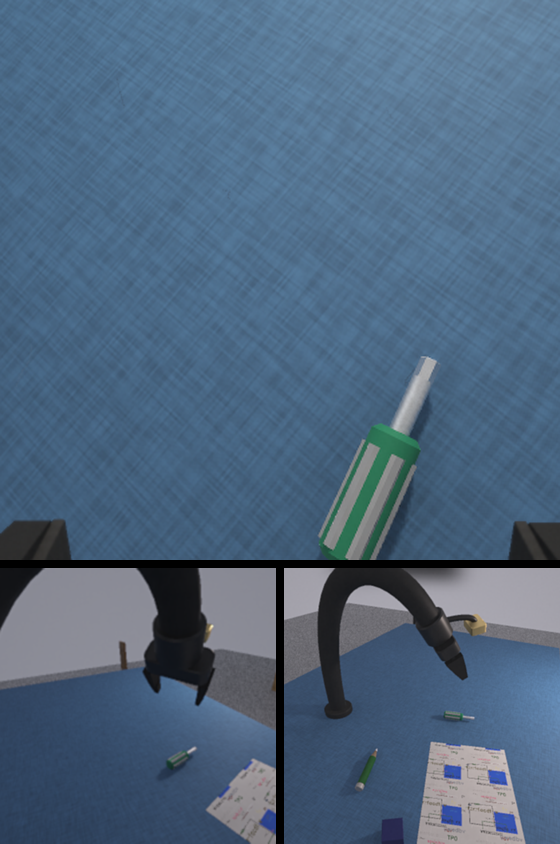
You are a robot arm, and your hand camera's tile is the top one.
Prompt: Which is nearest the camera out of the spot at (235, 429) and the screwdriver located at (376, 481)?
Response: The screwdriver located at (376, 481).

Prompt: Which is nearest the camera out of the spot at (176, 231) and the spot at (483, 358)?
Response: The spot at (483, 358).

Prompt: Which is nearest the camera out of the spot at (509, 164) and the spot at (102, 133)?
Response: The spot at (509, 164).

Prompt: I want to know how far the spot at (162, 366) is from the camera.
Response: 31.3 centimeters.

Prompt: i need the depth for the spot at (459, 445)
Response: 27.5 centimeters.

Prompt: Estimate the true distance between the screwdriver located at (376, 481) and the spot at (509, 164).
Response: 17.3 centimeters.

